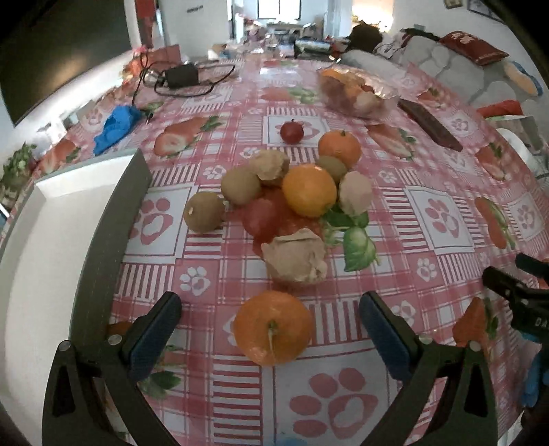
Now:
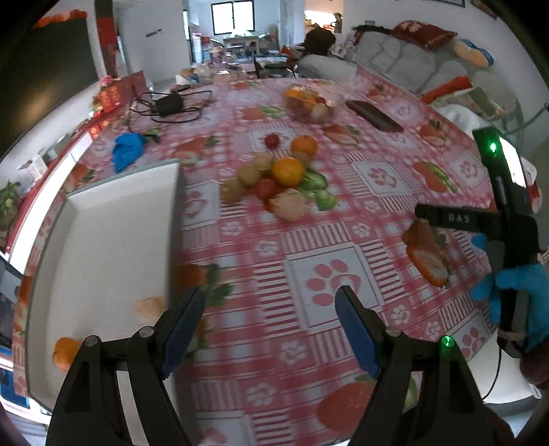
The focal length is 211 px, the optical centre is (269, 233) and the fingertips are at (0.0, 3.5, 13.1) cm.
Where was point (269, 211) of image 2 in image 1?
[260, 257]
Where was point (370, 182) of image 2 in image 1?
[427, 225]
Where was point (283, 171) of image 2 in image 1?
[298, 188]
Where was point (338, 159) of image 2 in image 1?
[387, 177]
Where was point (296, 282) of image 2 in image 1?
[274, 396]
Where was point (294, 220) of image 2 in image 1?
[300, 285]
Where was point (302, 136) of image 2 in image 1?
[339, 132]
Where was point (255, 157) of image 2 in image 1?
[260, 155]
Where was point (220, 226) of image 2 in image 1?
[177, 271]
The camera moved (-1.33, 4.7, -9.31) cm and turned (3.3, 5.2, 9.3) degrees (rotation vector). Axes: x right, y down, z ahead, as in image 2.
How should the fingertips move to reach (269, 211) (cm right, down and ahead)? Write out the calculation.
Match in image 1: (260, 257)
Lens distortion: small
Without the rotation = (260, 257) rotated by (-3.3, -5.2, -9.3) degrees = (246, 272)
Parallax in y = 272 − 211 = 61 px
Pixels from centre = 272 − 233 = 39 px
Depth = (focal length × move down − pixels from centre × move ahead) / parallax = (211 × 4.7 − 39 × (-9.31)) / 61 = (991.7 − (-363.09)) / 61 = 1354.79 / 61 = 22.2 cm
Right of the camera = (x − centre x) × depth / focal length = (269 − 269) × 22.2 / 211 = 0.0 cm
Down from the camera = (y − centre y) × depth / focal length = (211 − 233) × 22.2 / 211 = -2.3 cm
From the fingertips = (right, down, depth) − fingertips = (0.0, -2.3, 22.2) − (0.0, 3.5, 13.1) = (0.0, -5.8, 9.1) cm
Between the fingers? no
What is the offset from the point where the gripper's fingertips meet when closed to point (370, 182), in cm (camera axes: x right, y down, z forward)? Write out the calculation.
Match in image 1: (427, 225)
Lens distortion: large, but it mostly cancels out here
Without the rotation = (427, 225) rotated by (-3.3, -5.2, -9.3) degrees = (396, 215)
Parallax in y = 215 − 182 = 33 px
Pixels from centre = 215 − 233 = -18 px
Depth = (focal length × move down − pixels from centre × move ahead) / parallax = (211 × 4.7 − (-18) × (-9.31)) / 33 = (991.7 − 167.58) / 33 = 824.12 / 33 = 25.0 cm
Right of the camera ≈ 13.3 cm
Down from the camera ≈ -6.8 cm
From the fingertips = (right, down, depth) − fingertips = (13.3, -6.8, 25.0) − (0.0, 3.5, 13.1) = (13.3, -10.3, 11.9) cm
Between the fingers? no
